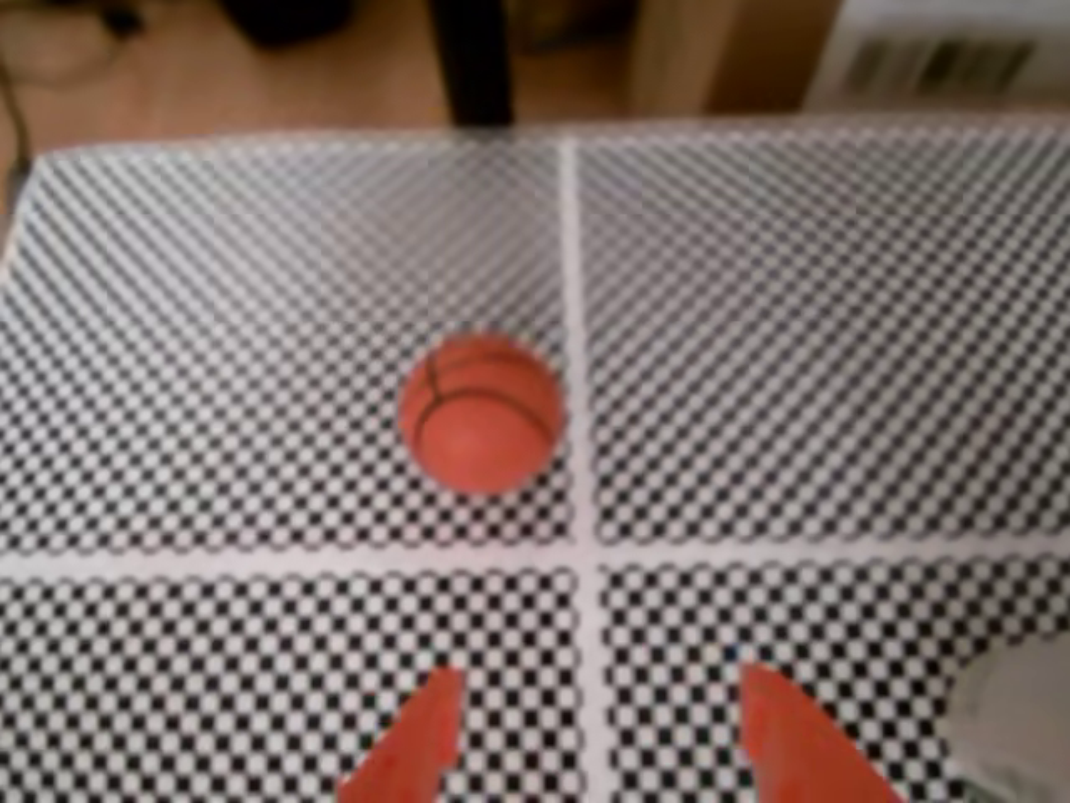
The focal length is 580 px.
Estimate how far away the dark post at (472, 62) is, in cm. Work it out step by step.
Real size ~ 3.2 cm
Edges: (440, 66), (508, 59)
Size in pixels = sqrt((508 - 440)**2 + (66 - 59)**2) = 68 px
Distance from the camera = focal length * real size / size in pixels = 580 * 3.2 / 68 = 27.3 cm
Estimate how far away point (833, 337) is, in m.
0.254
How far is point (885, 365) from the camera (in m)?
0.250
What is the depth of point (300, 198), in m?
0.279
